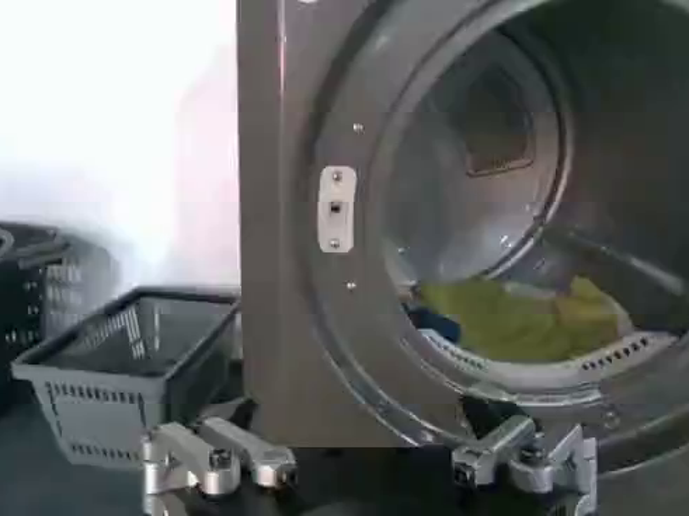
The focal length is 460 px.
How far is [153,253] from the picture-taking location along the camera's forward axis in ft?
1.932

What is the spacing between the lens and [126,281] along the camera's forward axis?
1.978 ft

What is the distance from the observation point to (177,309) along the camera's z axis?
0.586 meters

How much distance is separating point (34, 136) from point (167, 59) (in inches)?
7.64

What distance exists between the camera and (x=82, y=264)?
0.598m

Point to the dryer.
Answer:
(291, 211)

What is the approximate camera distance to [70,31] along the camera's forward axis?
1.664 ft

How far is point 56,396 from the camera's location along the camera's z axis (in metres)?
0.426

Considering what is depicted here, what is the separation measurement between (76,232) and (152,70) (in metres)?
0.229

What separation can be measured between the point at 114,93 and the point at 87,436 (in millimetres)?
375

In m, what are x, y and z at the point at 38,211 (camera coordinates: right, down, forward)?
(-0.388, -0.059, 0.575)

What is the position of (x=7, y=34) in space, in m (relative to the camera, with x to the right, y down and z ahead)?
(-0.379, -0.252, 0.511)

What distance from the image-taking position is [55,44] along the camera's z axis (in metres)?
0.513

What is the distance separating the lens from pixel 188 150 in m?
0.546

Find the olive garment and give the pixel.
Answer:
(514,316)

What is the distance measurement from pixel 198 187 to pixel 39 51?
0.749 ft
